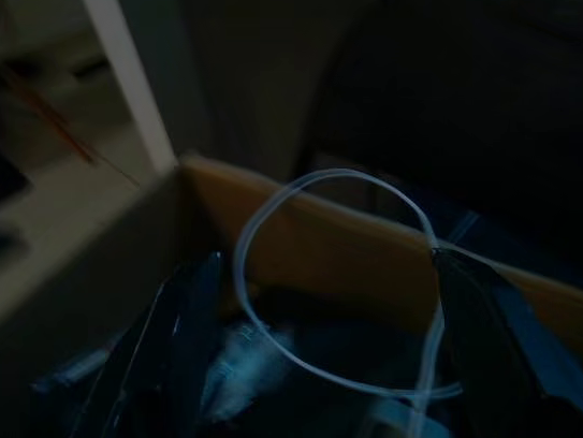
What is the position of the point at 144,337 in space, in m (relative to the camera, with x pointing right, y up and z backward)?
(-0.025, -0.020, -0.076)

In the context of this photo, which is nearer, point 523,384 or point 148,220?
point 523,384

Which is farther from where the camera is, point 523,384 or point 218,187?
point 218,187

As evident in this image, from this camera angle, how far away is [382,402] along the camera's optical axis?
0.892ft

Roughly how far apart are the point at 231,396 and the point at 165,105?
0.736 meters

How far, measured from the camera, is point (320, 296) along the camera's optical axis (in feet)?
1.338

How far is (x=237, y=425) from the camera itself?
11.13 inches

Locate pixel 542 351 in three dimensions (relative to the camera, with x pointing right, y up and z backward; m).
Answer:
(0.041, -0.022, -0.072)

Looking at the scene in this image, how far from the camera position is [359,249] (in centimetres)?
33.1

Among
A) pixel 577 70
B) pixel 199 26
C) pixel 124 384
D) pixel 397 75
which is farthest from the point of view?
pixel 199 26

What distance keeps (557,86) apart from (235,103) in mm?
719

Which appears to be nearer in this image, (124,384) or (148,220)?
(124,384)

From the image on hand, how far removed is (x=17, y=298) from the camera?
0.322 m

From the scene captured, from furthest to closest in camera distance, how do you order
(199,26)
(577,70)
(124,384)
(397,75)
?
1. (199,26)
2. (397,75)
3. (577,70)
4. (124,384)

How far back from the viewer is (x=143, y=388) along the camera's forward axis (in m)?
0.068

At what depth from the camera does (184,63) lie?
891mm

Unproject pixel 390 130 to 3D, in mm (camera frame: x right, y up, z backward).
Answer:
(81, 72, -355)

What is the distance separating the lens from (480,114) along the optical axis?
0.304 m

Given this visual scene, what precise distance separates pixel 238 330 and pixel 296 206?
107 millimetres

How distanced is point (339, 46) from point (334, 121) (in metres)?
0.067

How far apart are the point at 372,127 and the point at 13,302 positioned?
30.5 cm

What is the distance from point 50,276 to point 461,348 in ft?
1.085

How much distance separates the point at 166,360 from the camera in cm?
7.4
